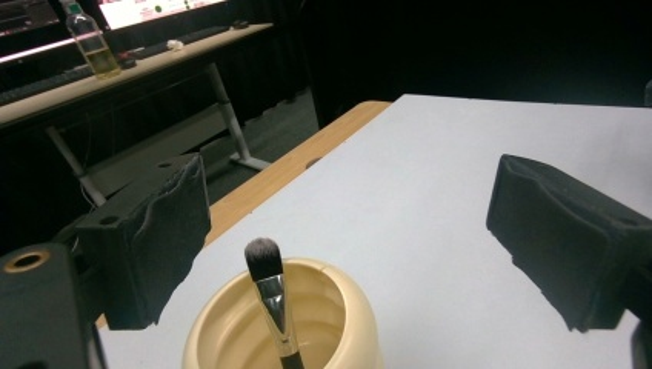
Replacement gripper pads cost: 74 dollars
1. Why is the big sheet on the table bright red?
The big sheet on the table is actually white or pale grey, not red.
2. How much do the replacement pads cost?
74 dollars
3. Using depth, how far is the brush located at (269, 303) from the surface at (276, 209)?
23.9 cm
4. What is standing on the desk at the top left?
It is a clear bottle with some yellowish liquid in it.
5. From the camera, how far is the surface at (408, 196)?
39.7 cm
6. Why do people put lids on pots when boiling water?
A lid traps heat, so the water boils faster.
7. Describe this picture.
Two dark gripper fingers reach over a pale-topped table with a brush standing in a cream-coloured pot, and a desk with a bottle and a screen is in the background.
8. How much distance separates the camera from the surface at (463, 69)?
78.0 cm
